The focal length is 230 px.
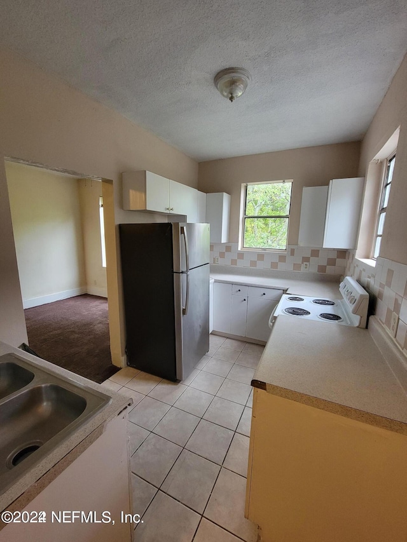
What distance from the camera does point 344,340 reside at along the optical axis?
140 cm

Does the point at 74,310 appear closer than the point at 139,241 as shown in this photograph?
No

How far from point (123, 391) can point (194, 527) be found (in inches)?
47.3

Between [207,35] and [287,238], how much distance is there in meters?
2.32

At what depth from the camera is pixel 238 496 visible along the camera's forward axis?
1.31 meters

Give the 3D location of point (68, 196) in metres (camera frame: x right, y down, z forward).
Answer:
(-2.79, -1.55, 4.69)

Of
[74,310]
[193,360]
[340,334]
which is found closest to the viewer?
[340,334]

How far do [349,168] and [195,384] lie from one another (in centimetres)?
296

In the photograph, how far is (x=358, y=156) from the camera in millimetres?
2578

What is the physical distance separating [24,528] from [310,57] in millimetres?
2356

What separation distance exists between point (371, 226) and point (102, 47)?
2.43m

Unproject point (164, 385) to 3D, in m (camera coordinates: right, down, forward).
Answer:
(-0.38, 1.12, 2.22)

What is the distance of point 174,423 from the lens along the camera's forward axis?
1782mm

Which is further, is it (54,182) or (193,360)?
(54,182)

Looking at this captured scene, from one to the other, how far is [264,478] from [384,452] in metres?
0.52

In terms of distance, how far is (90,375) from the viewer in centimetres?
232

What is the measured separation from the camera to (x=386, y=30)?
1.16 m

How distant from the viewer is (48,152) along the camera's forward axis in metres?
1.59

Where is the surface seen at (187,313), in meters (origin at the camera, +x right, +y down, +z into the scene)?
(-0.15, 0.41, 2.17)

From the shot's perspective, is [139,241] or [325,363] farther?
[139,241]

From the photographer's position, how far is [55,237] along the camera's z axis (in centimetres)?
457

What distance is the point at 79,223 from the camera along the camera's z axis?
16.2ft

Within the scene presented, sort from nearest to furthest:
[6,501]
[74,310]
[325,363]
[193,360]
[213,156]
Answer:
1. [6,501]
2. [325,363]
3. [193,360]
4. [213,156]
5. [74,310]
